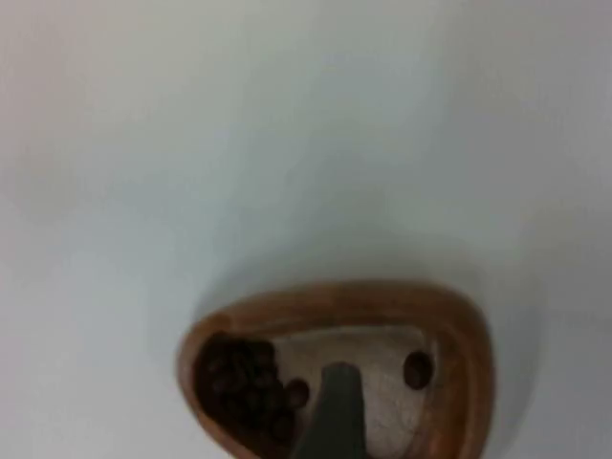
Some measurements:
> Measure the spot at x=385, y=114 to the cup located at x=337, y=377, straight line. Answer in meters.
0.109 m.
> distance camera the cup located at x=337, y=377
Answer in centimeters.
11.2 cm.
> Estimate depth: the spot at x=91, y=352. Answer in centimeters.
20.8 cm.
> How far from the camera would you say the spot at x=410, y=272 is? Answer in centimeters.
19.5 cm.
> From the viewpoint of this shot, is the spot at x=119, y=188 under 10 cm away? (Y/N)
N.
